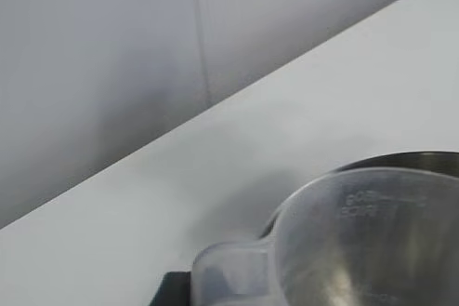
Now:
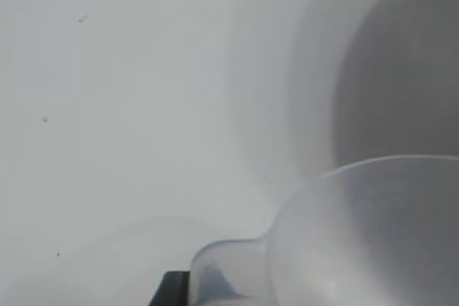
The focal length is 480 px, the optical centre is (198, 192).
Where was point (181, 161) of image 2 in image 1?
out of view
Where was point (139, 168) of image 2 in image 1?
out of view
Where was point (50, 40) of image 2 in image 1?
[43, 290]
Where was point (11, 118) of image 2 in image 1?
out of view
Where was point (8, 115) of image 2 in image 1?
out of view
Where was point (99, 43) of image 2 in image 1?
[69, 294]
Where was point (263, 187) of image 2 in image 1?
out of view
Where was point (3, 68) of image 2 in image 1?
[12, 305]
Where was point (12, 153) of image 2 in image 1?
out of view
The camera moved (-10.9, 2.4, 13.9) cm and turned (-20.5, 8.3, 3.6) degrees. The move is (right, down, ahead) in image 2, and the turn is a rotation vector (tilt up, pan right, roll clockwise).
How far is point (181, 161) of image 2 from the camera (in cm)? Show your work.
Match in image 1: out of view, so can't triangulate
Estimated depth ~ 20.8 cm
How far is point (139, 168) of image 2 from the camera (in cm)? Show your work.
Match in image 1: out of view, so can't triangulate
Estimated depth ~ 20.8 cm
